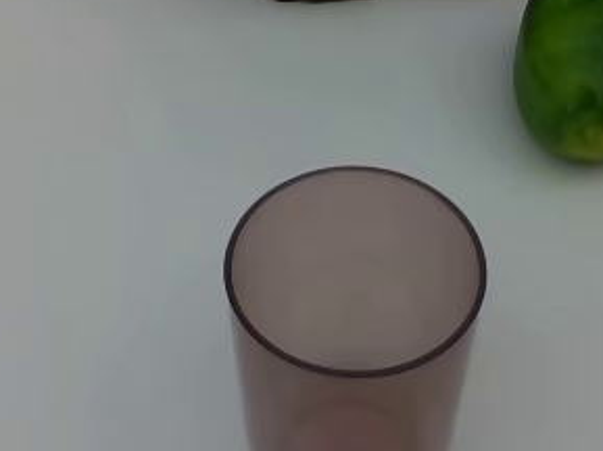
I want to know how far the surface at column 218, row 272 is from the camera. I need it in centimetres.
46.2

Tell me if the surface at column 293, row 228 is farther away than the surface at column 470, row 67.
No

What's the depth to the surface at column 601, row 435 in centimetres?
42.0

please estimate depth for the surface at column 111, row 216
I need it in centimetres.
47.9

